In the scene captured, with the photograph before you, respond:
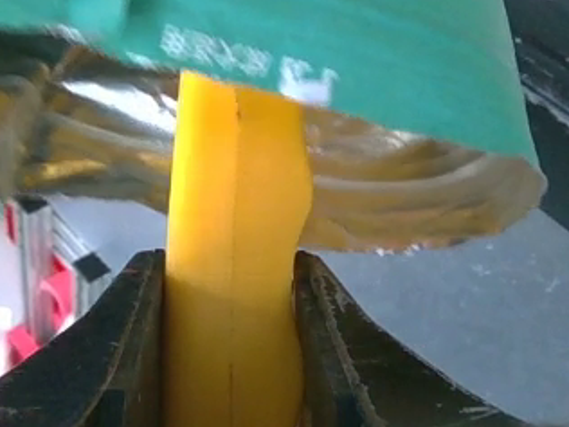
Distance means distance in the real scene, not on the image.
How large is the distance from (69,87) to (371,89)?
7.6 centimetres

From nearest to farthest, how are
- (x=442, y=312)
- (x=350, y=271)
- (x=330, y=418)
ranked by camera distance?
(x=330, y=418) < (x=442, y=312) < (x=350, y=271)

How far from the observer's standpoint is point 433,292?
1.506 ft

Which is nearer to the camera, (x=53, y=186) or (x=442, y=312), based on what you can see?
(x=53, y=186)

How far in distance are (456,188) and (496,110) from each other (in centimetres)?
3.5

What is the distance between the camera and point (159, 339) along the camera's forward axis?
0.110m

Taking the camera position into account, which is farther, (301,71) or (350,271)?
(350,271)

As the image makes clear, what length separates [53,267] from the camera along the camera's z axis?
2.948ft

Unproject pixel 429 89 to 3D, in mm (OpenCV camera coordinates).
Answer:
(21, -18, 114)

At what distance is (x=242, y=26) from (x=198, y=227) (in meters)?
0.034

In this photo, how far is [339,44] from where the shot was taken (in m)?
0.108

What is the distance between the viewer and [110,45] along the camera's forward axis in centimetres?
9.8

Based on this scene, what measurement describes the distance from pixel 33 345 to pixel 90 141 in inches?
35.46

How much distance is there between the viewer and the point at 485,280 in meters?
0.425

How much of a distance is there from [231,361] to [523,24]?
0.268 m

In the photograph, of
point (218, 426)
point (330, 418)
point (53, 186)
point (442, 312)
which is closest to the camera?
point (330, 418)

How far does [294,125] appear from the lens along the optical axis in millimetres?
128

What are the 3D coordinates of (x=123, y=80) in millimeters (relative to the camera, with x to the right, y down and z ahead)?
(-34, -28, 160)

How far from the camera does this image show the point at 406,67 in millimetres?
112

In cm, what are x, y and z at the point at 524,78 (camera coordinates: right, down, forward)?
(10.6, -6.0, 34.9)

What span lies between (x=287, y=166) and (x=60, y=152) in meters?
0.057

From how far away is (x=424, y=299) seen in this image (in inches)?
18.37

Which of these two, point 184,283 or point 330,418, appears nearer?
point 330,418
